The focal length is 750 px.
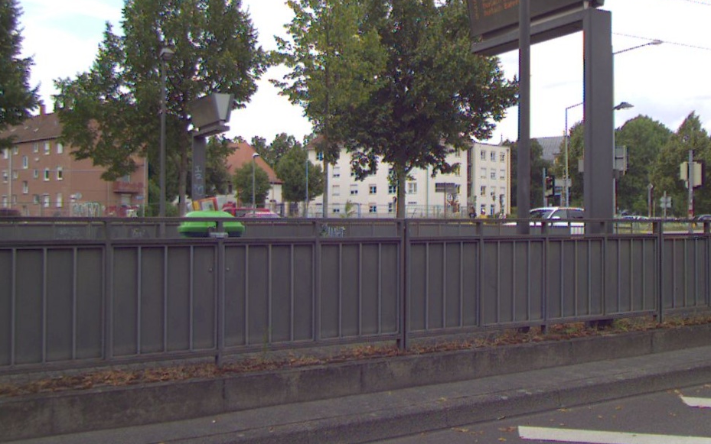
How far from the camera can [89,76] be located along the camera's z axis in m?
27.7

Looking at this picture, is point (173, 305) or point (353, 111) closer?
point (173, 305)

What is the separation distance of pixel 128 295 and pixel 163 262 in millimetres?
295

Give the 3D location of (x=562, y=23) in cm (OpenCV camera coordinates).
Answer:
(198, -183, 711)

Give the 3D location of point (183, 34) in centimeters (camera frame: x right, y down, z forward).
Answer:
(-601, -632, 2634)

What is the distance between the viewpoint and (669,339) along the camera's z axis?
6932mm

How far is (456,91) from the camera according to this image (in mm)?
34544

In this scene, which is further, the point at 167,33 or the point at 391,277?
the point at 167,33

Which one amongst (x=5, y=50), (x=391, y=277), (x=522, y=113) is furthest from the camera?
(x=5, y=50)

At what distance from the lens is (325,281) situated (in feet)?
17.5

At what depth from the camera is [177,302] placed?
15.8 ft

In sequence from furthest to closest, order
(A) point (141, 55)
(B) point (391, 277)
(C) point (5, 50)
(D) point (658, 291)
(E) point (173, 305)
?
(A) point (141, 55) > (C) point (5, 50) > (D) point (658, 291) > (B) point (391, 277) > (E) point (173, 305)

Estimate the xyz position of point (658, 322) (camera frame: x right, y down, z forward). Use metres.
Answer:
(2.78, 0.89, 6.85)

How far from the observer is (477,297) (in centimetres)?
594

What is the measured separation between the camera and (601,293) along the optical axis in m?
6.67

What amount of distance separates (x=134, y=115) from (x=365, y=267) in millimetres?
25347

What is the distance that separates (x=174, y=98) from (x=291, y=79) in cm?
1211

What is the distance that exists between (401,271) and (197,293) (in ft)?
5.14

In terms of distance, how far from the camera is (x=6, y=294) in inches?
170

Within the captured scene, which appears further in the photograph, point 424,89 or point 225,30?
point 424,89

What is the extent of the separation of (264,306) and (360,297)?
2.41 feet

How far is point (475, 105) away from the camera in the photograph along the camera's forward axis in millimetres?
35479

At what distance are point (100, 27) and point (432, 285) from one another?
25006 mm
